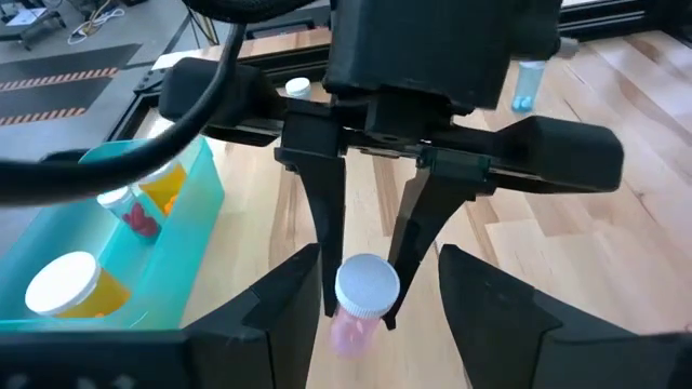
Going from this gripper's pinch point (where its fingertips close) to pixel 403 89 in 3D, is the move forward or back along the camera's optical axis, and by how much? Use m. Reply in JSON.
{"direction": "back", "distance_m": 0.018}

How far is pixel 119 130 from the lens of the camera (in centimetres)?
45.0

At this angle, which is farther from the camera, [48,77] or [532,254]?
[48,77]

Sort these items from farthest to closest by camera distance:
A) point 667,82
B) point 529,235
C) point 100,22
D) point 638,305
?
point 100,22
point 667,82
point 529,235
point 638,305

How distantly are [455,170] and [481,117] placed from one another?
0.938 ft

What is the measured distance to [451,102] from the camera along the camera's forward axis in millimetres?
90

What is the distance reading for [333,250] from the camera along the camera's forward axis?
15.3 centimetres

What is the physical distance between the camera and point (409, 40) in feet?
0.279

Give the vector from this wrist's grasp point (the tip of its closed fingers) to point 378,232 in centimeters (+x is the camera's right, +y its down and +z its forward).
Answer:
(1.6, 1.2, 20.0)

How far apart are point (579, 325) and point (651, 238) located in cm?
28.9

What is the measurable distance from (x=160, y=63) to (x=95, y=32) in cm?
347.7

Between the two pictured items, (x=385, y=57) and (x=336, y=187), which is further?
(x=336, y=187)

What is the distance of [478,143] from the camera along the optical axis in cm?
15.1

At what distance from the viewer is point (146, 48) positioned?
279.8cm

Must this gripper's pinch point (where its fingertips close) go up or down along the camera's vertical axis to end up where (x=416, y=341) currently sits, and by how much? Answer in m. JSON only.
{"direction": "down", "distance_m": 0.081}

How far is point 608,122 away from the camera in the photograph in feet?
1.185

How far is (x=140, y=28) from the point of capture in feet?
10.190

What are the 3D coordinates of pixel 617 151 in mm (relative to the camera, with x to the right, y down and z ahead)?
(104, -18, 134)

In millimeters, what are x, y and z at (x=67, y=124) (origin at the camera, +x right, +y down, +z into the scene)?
(-1765, -458, 2170)

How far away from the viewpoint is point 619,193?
0.990 feet

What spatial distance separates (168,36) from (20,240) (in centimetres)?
321.6

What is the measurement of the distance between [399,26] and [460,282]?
65 mm

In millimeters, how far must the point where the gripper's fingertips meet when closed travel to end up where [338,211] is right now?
45

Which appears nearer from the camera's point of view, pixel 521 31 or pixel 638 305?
pixel 521 31

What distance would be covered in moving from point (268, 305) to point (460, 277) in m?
0.048

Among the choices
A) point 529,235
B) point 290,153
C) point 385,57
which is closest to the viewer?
point 385,57

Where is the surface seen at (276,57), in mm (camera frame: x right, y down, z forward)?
(-110, -211, 526)
